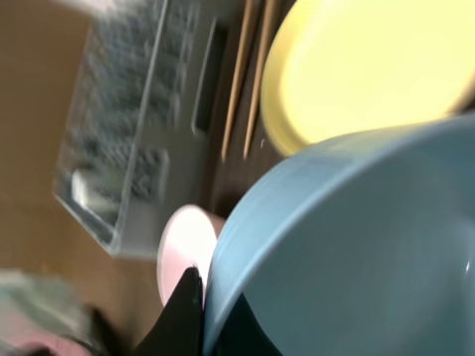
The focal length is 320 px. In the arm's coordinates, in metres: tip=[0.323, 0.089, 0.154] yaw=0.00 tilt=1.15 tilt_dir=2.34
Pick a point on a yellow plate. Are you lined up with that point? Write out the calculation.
Yellow plate: pixel (379, 63)
Spot straight below the gripper: (451, 285)
Error right in the image ≈ -0.017 m
Error up in the image ≈ 0.156 m
Image right, in the arm's axes = (cos(yaw), sin(yaw)) = (cos(0.00), sin(0.00)) = (1.000, 0.000)
Image up, in the arm's axes = (-sin(yaw), cos(yaw)) = (0.000, 1.000)
Move = error right × image right + error up × image up = -0.017 × (1.000, 0.000) + 0.156 × (0.000, 1.000) = (-0.017, 0.156) m
New position = tip + move = (0.323, 0.089) + (-0.017, 0.156) = (0.306, 0.245) m
Length of the move = √((-0.017)² + 0.156²) = 0.157 m
Lined up (within 0.02 m)? 0.157 ≥ 0.02, so no
